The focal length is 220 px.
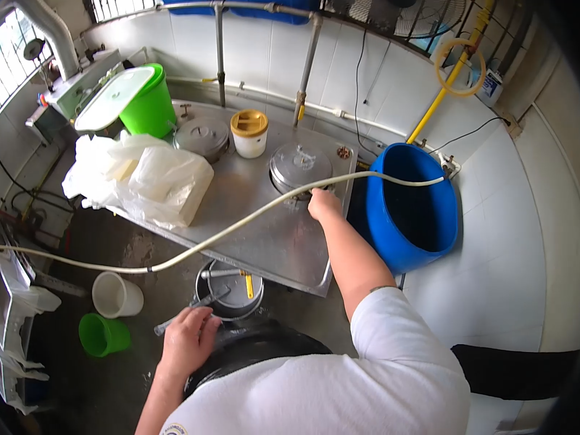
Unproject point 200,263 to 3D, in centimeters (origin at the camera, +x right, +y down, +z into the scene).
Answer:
(-62.0, 32.2, 144.1)

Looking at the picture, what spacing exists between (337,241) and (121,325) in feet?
4.926

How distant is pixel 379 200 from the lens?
32.68 inches

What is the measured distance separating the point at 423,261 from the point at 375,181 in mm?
441

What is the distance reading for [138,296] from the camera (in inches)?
46.40

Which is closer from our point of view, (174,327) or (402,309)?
(402,309)

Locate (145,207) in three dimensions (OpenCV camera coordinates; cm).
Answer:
(-44.3, -3.2, 58.7)

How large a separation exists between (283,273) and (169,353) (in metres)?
0.481

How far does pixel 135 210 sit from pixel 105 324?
1.040 metres

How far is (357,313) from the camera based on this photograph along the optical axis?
31.6cm

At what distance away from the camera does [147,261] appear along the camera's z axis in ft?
4.645

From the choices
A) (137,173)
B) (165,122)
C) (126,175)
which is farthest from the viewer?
(165,122)

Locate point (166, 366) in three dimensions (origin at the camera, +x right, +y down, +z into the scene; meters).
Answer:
(-0.204, 0.256, 0.275)

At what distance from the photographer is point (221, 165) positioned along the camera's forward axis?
2.869 feet

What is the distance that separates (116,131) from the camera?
97.9cm

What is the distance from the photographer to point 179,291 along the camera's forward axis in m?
1.403

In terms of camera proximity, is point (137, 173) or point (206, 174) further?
point (206, 174)

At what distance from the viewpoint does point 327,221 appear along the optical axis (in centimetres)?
56.2

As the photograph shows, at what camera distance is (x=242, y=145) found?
31.41 inches

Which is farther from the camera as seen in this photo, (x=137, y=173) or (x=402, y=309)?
(x=137, y=173)

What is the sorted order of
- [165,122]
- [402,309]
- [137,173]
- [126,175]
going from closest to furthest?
[402,309]
[137,173]
[126,175]
[165,122]

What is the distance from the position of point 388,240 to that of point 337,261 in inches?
18.52

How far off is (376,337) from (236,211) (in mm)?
655
